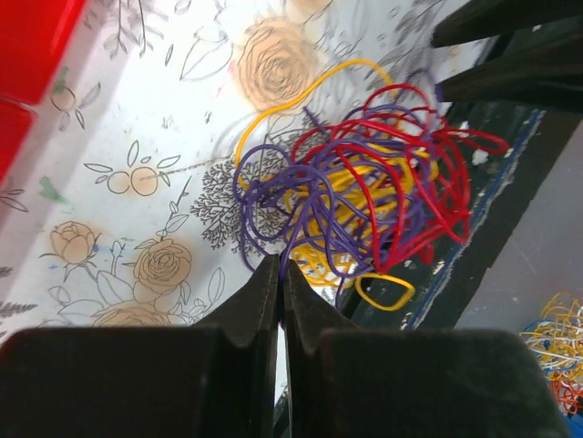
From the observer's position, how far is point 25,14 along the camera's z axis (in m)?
0.087

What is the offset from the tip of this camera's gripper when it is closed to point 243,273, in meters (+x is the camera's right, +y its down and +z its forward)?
(-0.021, 0.009, 0.044)

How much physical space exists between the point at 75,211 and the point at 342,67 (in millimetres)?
138

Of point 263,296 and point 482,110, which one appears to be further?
point 482,110

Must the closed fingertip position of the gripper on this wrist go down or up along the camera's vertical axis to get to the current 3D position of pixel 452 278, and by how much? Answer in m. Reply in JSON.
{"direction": "down", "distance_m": 0.027}

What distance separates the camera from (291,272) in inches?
4.71

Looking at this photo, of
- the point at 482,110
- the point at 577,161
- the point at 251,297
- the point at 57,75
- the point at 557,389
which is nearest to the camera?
the point at 251,297

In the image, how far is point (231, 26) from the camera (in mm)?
146

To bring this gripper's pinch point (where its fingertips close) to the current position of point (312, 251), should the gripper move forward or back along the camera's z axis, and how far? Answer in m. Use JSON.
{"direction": "forward", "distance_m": 0.053}

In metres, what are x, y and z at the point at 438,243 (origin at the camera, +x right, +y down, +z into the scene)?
(0.114, 0.015, 0.263)

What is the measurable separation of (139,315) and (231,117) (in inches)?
4.14

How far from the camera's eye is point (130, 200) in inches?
6.05

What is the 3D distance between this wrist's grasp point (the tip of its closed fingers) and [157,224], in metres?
0.060

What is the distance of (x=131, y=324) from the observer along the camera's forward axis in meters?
0.175

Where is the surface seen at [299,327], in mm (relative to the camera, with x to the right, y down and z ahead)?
(3, 22, 77)

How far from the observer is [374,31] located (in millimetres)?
176

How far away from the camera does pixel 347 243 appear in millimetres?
173

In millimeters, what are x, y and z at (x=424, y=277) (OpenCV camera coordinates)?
(107, 42, 270)

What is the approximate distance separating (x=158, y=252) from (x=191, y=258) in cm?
1.6

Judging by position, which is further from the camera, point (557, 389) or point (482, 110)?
point (557, 389)

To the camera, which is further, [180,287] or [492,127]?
[492,127]

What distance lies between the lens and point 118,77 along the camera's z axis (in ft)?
0.444

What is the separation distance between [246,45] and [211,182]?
0.203ft

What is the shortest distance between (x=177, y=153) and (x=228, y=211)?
3.7 centimetres

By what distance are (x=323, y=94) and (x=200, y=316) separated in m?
0.131

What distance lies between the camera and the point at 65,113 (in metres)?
0.132

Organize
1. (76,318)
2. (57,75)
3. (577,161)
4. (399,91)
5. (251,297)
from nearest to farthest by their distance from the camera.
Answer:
(251,297), (57,75), (76,318), (399,91), (577,161)
